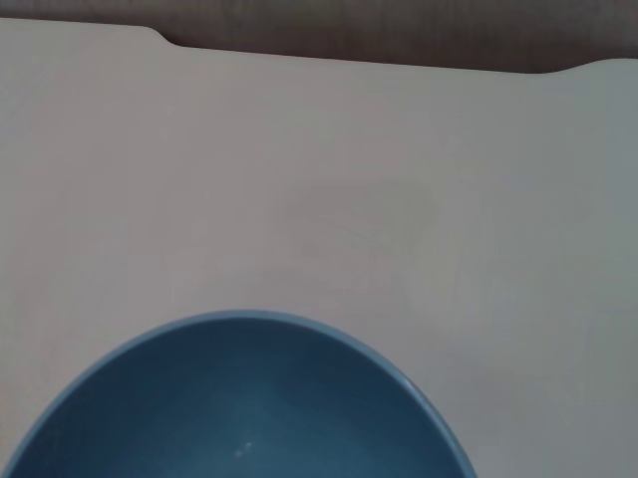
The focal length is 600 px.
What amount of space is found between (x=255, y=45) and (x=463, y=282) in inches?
12.84

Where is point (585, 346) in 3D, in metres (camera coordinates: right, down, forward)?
(0.127, 0.052, 0.299)

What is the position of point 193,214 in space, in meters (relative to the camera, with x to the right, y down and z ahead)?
(-0.085, -0.017, 0.390)

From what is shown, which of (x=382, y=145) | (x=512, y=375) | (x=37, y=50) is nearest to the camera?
(x=512, y=375)

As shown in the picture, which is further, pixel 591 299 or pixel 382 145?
pixel 382 145

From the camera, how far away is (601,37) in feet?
1.442

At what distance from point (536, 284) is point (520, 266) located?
1.3cm

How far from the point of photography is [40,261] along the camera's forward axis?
0.388 metres

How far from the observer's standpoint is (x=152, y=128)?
449 mm

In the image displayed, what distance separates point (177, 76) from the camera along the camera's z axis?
1.591 ft

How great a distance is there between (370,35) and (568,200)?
0.772 ft

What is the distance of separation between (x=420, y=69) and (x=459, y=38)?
61 millimetres

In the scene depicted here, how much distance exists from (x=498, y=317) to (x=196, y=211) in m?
0.199

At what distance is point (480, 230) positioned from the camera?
347 mm

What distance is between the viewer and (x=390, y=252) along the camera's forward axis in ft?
1.139

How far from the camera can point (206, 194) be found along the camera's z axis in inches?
15.70

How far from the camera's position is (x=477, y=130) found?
39.5 cm

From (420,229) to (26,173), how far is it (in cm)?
28.9

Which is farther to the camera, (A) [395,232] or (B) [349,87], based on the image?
(B) [349,87]

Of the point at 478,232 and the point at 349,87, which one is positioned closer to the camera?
the point at 478,232

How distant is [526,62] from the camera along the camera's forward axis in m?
0.470

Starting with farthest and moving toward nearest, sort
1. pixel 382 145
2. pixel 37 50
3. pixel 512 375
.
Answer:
pixel 37 50, pixel 382 145, pixel 512 375

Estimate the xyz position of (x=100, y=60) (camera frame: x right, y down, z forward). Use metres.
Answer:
(-0.190, -0.152, 0.514)
